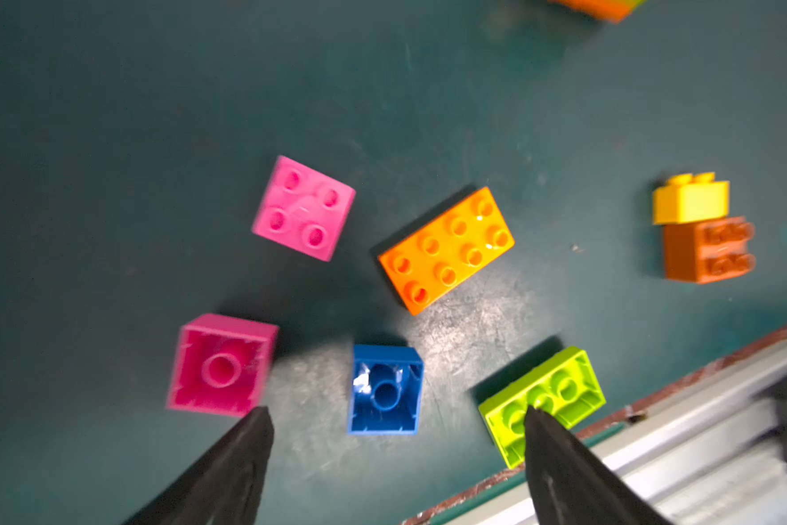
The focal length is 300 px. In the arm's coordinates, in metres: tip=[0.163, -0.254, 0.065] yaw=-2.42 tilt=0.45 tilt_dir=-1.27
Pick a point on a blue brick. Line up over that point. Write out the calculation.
Blue brick: at (388, 368)
Spot straight below the gripper: (382, 373)
Gap right in the image: about 0.003 m
Gap up in the image: about 0.000 m
Image right, in the arm's axes = (cos(yaw), sin(yaw)) = (cos(-2.42), sin(-2.42)) = (-0.751, -0.661)
Image up, in the arm's axes = (-sin(yaw), cos(yaw)) = (0.661, -0.751)
Move = gap right * image right + gap up * image up = 0.003 * (-0.751, -0.661) + 0.000 * (0.661, -0.751) = (-0.002, -0.002) m
New position = tip + move = (0.163, -0.254) + (-0.002, -0.002) = (0.161, -0.256) m
Length of the move = sqrt((-0.002)^2 + (-0.002)^2) = 0.003 m
Lined up before the move (within 0.02 m)? 0.003 < 0.02, so yes
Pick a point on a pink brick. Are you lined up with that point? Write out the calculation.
Pink brick: at (305, 206)
Spot straight below the gripper: (382, 373)
Gap right in the image: about -0.033 m
Gap up in the image: about 0.069 m
Image right, in the arm's axes = (cos(yaw), sin(yaw)) = (cos(-2.42), sin(-2.42)) = (-0.751, -0.661)
Image up, in the arm's axes = (-sin(yaw), cos(yaw)) = (0.661, -0.751)
Move = gap right * image right + gap up * image up = -0.033 * (-0.751, -0.661) + 0.069 * (0.661, -0.751) = (0.070, -0.030) m
New position = tip + move = (0.163, -0.254) + (0.070, -0.030) = (0.233, -0.284) m
Length of the move = sqrt(0.070^2 + (-0.030)^2) = 0.076 m
Lined up (within 0.02 m)? 0.076 >= 0.02, so no
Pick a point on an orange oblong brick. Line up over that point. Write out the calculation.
Orange oblong brick: at (426, 266)
Spot straight below the gripper: (382, 373)
Gap right in the image: about 0.023 m
Gap up in the image: about 0.044 m
Image right, in the arm's axes = (cos(yaw), sin(yaw)) = (cos(-2.42), sin(-2.42)) = (-0.751, -0.661)
Image up, in the arm's axes = (-sin(yaw), cos(yaw)) = (0.661, -0.751)
Move = gap right * image right + gap up * image up = 0.023 * (-0.751, -0.661) + 0.044 * (0.661, -0.751) = (0.012, -0.048) m
New position = tip + move = (0.163, -0.254) + (0.012, -0.048) = (0.175, -0.302) m
Length of the move = sqrt(0.012^2 + (-0.048)^2) = 0.049 m
Lined up before the move (within 0.02 m)? 0.049 >= 0.02, so no
